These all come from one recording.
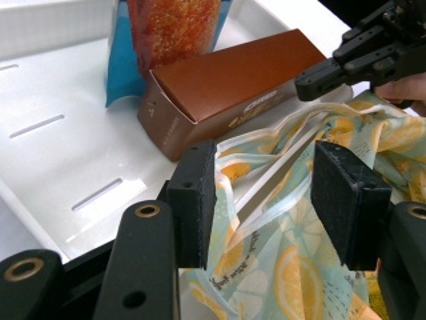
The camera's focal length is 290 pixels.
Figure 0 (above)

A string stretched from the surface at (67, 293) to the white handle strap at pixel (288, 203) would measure 0.138 metres.
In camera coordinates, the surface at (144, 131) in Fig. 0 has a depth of 0.231 metres.
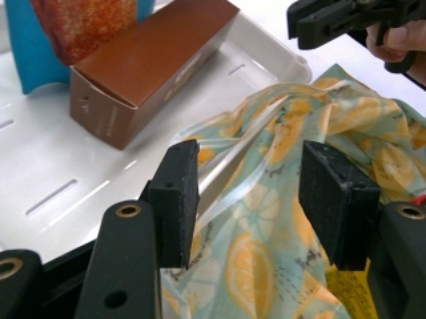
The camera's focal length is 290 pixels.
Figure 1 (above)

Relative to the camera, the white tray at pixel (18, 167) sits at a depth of 0.192 metres.
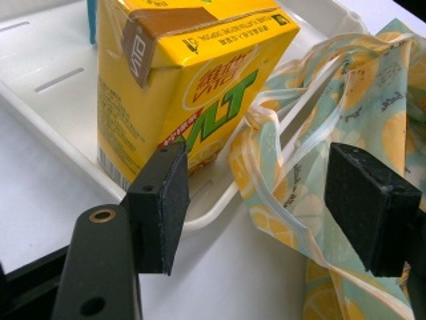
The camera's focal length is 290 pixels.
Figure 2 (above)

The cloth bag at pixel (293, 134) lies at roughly 0.191 metres from the camera.
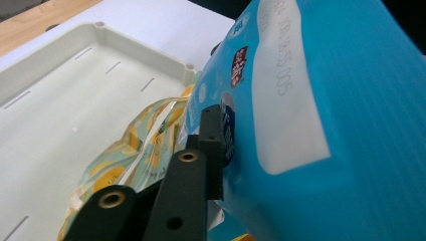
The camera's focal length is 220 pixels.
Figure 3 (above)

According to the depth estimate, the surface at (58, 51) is 0.317 metres from the camera.
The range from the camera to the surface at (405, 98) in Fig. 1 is 0.444 metres.
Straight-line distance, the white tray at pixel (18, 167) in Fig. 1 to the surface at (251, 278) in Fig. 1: 0.164 metres.
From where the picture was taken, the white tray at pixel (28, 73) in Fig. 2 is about 0.193 metres away.
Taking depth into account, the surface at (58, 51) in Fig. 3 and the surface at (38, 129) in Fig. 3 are 0.125 metres apart.
